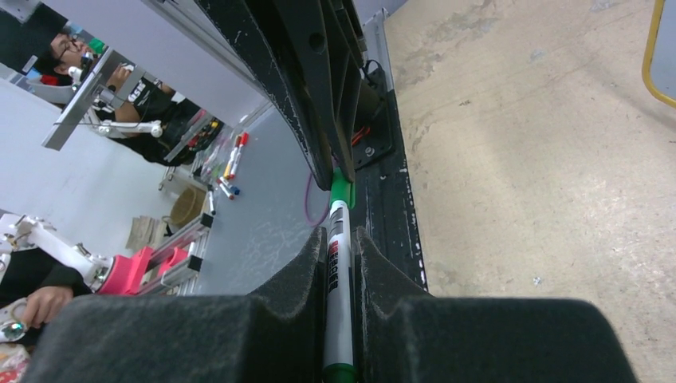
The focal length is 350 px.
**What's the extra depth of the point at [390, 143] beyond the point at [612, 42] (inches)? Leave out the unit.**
5.9

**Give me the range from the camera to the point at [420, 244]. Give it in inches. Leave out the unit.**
14.6

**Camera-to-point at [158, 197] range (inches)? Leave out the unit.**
110.4

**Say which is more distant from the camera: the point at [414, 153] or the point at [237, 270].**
point at [237, 270]

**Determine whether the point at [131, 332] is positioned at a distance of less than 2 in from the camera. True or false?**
true

